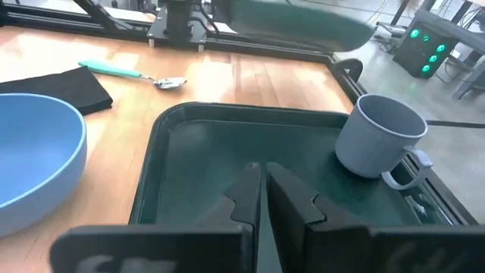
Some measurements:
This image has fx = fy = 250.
How far does the hand have to reach forward to get level with the grey cup at (376,136)? ~17.9 cm
The teal-handled spoon at (100,67): still ahead of the fingertips after they advance 70 cm in the direction they face? no
Tell me the sideways offset of the dark napkin at (73,86) relative to the end effector. left by 27.1 cm
